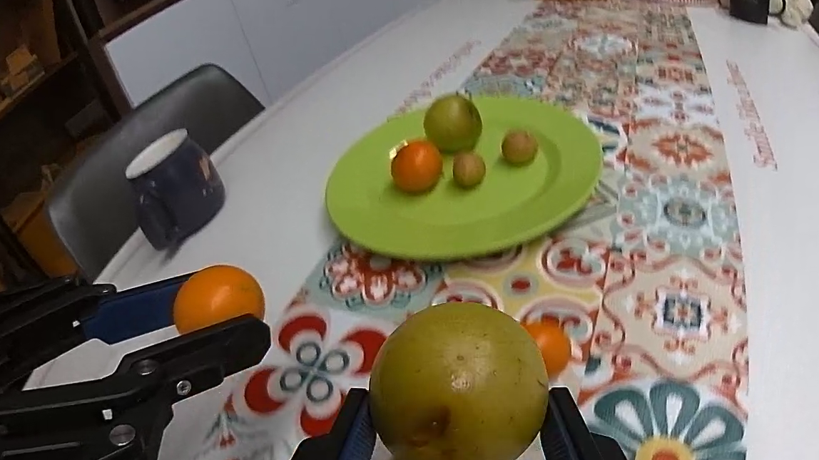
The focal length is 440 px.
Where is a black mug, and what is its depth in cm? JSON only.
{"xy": [180, 192], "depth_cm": 34.6}
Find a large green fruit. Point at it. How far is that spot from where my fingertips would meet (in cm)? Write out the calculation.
Where the fingertips would meet: at (461, 401), depth ~ 12.9 cm
Large green fruit: at (457, 386), depth ~ 9.9 cm
Ahead = object depth - fingertip depth = 9.9 - 12.9 = -3.0 cm
Right of the fingertips ~ -0.1 cm
Down from the fingertips ~ -1.2 cm
Total distance = sqrt(ahead**2 + right**2 + down**2) = sqrt((-3.0)**2 + (-0.1)**2 + (-1.2)**2) = 3.2 cm
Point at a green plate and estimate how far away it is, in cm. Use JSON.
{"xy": [516, 202], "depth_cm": 30.7}
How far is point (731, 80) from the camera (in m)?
0.421
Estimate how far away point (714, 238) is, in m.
0.262
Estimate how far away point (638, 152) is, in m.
0.338
